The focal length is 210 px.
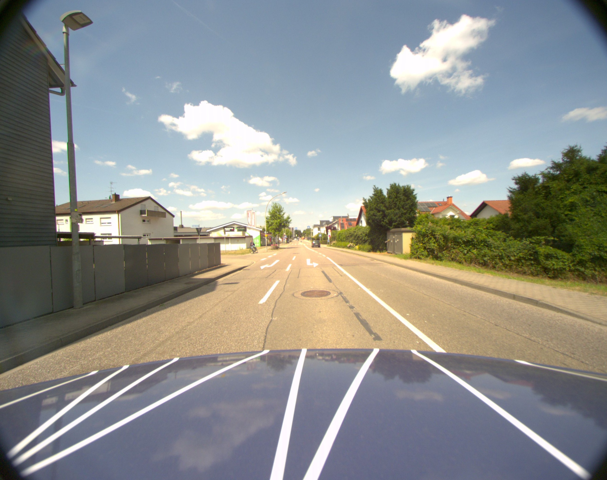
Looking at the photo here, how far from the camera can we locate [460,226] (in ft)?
57.8

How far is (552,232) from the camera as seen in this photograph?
1259cm

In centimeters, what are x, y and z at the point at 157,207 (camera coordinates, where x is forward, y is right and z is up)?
(4325, -2981, 698)

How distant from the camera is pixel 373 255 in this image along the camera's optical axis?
19323mm

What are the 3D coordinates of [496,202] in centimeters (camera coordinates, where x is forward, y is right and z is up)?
(3724, 3357, 688)

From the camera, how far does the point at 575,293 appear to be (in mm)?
5615

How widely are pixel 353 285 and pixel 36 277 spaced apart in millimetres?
7948

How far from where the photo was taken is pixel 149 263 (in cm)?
737

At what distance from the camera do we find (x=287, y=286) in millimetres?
7866

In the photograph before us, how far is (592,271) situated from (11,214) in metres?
24.7

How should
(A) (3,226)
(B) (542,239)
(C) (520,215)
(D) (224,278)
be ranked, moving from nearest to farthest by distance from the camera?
(A) (3,226)
(D) (224,278)
(B) (542,239)
(C) (520,215)

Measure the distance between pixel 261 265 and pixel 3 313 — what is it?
11414mm

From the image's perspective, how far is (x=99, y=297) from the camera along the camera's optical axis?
558 centimetres

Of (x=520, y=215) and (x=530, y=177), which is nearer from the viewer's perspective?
(x=520, y=215)

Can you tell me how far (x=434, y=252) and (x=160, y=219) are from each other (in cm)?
4868

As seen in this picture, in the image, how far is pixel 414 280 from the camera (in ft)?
27.9

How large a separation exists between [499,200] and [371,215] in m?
34.2

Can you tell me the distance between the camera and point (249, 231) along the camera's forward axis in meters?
51.5

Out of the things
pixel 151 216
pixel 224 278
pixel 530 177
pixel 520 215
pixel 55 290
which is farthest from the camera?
pixel 151 216

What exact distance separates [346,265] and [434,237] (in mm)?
5690

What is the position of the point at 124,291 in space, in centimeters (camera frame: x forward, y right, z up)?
(637, -538, -145)

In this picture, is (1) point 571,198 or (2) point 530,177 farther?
(2) point 530,177
